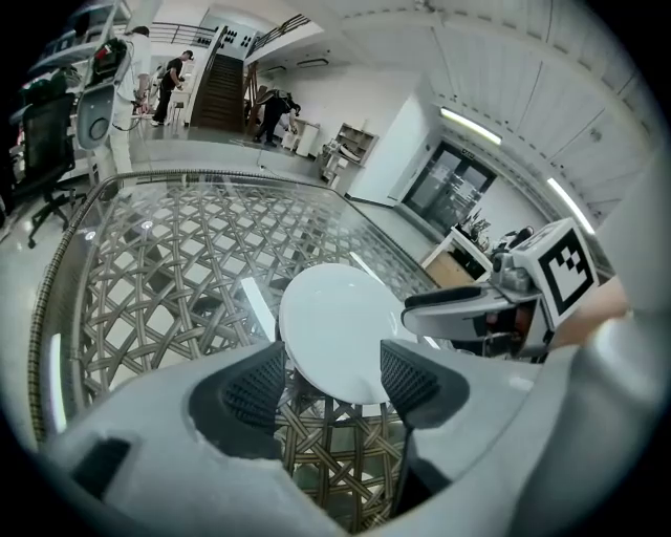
I want to know how far the spot at <344, 331> is from the camera.
0.13 metres
Give me the range from the camera to the spot at <314, 202>.
0.39 metres
How far back from the lens is the spot at <385, 147>?
2.52 metres
Could you work out the distance between the spot at <344, 331> and the spot at <385, 147>?
3.43 metres
Is the spot at <402, 194> at less than 7.2 metres from the camera? Answer yes or no.
Yes
I want to know how far the spot at <320, 145> is from the camera.
3.10 metres
